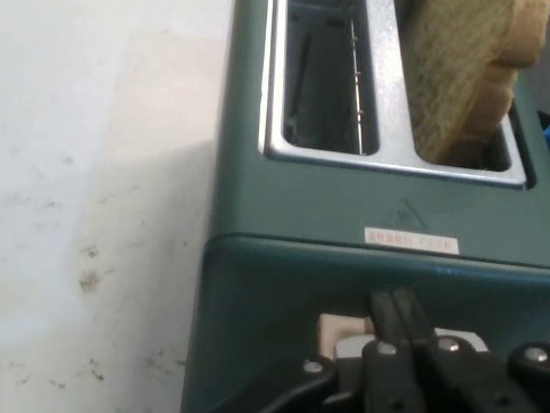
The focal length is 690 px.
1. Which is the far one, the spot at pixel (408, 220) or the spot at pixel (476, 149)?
spot at pixel (476, 149)
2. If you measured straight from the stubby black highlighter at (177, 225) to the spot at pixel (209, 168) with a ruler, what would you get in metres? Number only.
no stubby black highlighter in this image
